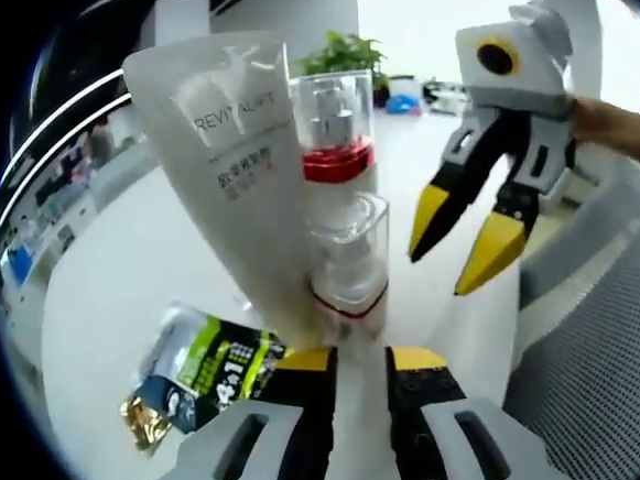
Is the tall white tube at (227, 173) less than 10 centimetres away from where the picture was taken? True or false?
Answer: true
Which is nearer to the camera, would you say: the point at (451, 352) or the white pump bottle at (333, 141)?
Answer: the white pump bottle at (333, 141)
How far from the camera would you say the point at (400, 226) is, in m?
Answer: 0.250 metres
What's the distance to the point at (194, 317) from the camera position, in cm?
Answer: 19.8 centimetres
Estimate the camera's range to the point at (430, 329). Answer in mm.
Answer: 154 millimetres
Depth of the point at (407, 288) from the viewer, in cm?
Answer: 18.7 centimetres
